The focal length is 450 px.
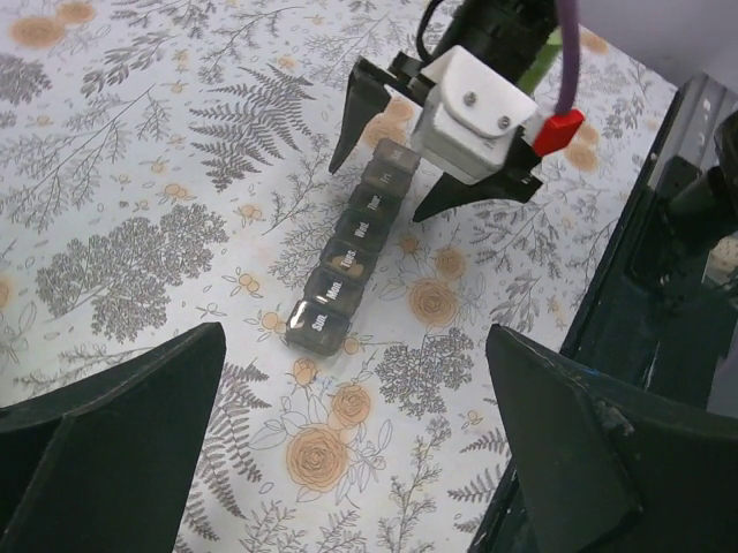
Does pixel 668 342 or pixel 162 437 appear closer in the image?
pixel 162 437

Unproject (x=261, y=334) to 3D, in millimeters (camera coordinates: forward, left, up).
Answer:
(318, 69, -38)

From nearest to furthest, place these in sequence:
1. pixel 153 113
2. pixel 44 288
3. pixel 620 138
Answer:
pixel 44 288
pixel 153 113
pixel 620 138

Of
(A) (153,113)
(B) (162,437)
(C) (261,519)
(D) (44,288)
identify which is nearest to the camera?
(B) (162,437)

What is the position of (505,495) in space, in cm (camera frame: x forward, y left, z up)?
(30.9, -10.0, -14.8)

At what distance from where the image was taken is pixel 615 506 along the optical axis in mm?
76

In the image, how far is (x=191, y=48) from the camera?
0.419 m

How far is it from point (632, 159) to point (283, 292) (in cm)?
42.0

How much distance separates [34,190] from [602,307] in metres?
0.468

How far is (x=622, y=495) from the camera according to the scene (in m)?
0.074

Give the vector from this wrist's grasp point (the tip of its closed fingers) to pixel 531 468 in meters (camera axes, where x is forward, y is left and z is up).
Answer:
(-0.036, -0.045, -0.029)

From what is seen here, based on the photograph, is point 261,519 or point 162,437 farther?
point 261,519

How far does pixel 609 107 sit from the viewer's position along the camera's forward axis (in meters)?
0.530

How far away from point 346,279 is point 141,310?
0.467ft

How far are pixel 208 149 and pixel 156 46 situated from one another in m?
0.127

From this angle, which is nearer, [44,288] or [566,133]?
[566,133]

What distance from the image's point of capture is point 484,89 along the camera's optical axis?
0.681ft

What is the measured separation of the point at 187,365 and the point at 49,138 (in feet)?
1.073

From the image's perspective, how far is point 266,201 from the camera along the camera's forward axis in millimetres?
367

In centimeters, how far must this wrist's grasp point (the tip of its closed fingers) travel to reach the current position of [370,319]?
19.3

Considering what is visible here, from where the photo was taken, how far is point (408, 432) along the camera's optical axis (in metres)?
0.312

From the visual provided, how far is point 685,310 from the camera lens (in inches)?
16.43

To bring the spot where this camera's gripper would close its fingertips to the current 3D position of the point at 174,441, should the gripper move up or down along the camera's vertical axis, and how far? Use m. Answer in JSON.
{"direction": "down", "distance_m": 0.022}

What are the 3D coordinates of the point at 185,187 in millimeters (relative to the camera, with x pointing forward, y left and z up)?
(355, 138, 74)

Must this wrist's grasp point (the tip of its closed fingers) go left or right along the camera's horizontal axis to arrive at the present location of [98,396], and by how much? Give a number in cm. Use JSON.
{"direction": "left", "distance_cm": 4.8}

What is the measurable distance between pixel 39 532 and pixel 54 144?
363 millimetres

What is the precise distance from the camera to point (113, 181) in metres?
0.343
